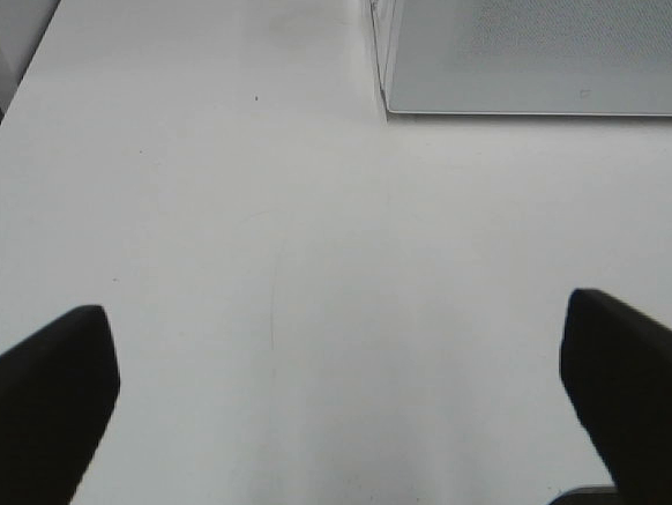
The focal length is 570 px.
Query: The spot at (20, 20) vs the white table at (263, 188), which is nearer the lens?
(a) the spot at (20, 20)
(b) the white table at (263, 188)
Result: (b) the white table at (263, 188)
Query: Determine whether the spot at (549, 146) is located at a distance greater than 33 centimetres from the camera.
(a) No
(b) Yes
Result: (b) Yes
